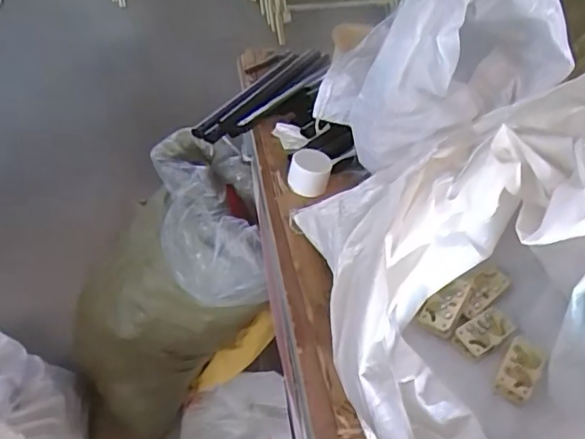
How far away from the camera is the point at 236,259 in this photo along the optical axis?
114.5cm

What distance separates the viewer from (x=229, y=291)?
3.873 feet

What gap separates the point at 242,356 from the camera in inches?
56.69

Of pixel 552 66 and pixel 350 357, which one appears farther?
pixel 552 66

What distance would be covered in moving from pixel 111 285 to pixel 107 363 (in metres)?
0.205

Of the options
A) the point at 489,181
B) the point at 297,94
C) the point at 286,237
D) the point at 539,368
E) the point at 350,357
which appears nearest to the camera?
the point at 350,357

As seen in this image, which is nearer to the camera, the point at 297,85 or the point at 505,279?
the point at 505,279

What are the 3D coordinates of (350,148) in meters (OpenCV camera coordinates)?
(0.103, -0.124, 0.930)

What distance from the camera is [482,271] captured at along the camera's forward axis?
0.723m

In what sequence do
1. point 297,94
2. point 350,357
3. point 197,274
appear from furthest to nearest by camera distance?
point 197,274 > point 297,94 > point 350,357

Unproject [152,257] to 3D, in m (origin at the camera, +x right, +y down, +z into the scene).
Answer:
(-0.321, 0.087, 1.245)

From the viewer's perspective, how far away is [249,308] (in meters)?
1.240

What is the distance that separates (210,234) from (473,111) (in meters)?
0.642

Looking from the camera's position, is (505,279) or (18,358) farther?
(18,358)

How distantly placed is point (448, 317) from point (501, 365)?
83 mm

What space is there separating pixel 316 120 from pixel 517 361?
0.526m

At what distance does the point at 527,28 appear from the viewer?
73.3 cm

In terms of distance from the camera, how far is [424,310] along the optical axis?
0.672m

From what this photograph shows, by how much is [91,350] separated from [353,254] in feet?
3.442

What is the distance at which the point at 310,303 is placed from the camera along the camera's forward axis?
69.8 cm

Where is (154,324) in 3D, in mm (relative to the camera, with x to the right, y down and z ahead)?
(-321, 245, 1267)

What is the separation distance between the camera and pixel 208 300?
120.5cm

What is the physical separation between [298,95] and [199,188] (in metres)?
0.360
